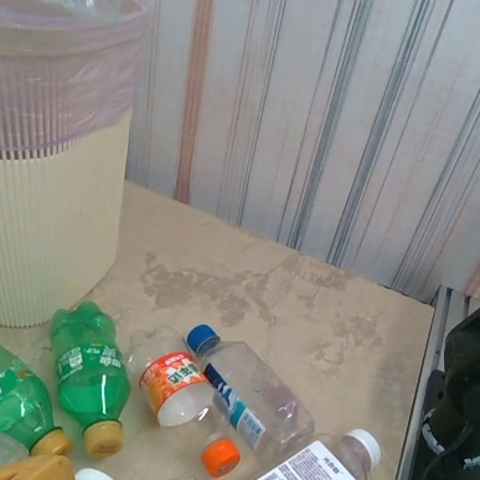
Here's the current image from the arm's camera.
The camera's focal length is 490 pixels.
Q1. Would pushing the loose orange cap at column 218, row 457 toward the gripper mean moving it leftward in the camera's view?
A1. No.

Q2. Seen from the camera, would moving rightward make the gripper's sideways miss of the loose orange cap at column 218, row 457 worse?
A2. Yes.

